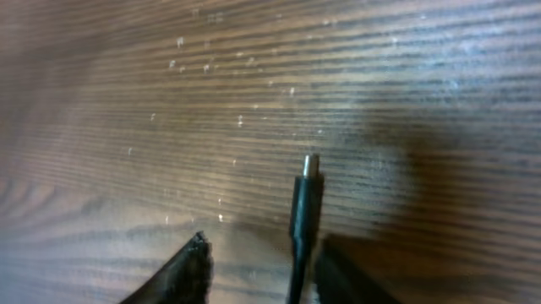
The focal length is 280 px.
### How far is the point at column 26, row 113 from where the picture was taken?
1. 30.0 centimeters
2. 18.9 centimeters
2

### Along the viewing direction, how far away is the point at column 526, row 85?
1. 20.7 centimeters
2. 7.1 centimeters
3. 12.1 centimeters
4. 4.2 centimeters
2

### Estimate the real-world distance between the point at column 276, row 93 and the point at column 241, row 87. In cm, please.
1.6 centimeters

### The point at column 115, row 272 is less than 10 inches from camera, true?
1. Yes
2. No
1

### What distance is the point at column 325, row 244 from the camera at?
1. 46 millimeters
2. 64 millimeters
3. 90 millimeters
3

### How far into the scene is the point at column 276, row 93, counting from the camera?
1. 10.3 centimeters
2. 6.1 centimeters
1

